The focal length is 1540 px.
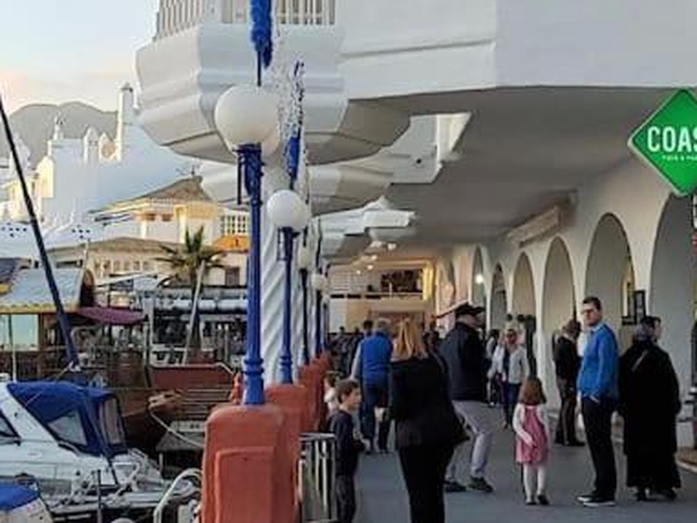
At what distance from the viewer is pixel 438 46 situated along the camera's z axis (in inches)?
602

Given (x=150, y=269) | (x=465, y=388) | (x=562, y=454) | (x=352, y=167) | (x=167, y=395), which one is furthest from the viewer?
(x=150, y=269)

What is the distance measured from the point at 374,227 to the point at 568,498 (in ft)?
71.0

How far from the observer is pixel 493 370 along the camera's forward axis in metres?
24.9

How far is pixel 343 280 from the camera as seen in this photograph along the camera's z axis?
65.4m

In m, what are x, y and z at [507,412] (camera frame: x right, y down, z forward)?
(2.55, 2.41, 24.75)

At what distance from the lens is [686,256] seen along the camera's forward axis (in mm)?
19969

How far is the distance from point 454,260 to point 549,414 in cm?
2487

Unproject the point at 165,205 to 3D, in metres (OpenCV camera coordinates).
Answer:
(-7.80, -2.39, 65.67)

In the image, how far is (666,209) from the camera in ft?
63.3

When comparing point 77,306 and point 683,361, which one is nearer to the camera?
point 683,361

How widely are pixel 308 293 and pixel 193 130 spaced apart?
5.29 meters

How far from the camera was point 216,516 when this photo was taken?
7.98m

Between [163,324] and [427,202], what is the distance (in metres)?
20.7

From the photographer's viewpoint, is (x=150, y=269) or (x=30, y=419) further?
(x=150, y=269)

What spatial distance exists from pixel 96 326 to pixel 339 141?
1587cm

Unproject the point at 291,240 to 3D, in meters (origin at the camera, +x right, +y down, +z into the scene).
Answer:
(-0.56, -0.21, 15.16)

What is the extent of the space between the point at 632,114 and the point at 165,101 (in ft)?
17.6

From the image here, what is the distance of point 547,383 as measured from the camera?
28881mm

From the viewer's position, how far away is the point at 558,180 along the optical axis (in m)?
23.6

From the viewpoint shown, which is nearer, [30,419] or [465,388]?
[465,388]

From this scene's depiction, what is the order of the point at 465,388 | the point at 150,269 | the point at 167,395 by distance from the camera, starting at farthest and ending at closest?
the point at 150,269
the point at 167,395
the point at 465,388

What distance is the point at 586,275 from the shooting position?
24763mm
